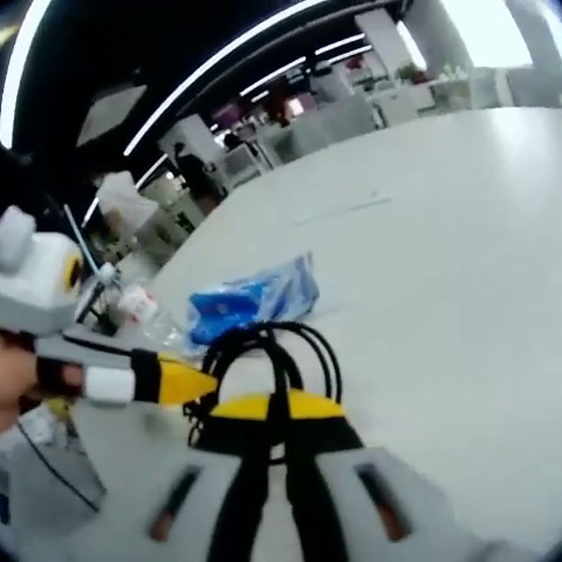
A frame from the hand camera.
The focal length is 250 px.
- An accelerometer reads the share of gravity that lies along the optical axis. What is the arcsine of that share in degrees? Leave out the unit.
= 32
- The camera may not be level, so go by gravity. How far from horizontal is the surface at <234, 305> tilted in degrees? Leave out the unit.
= 55
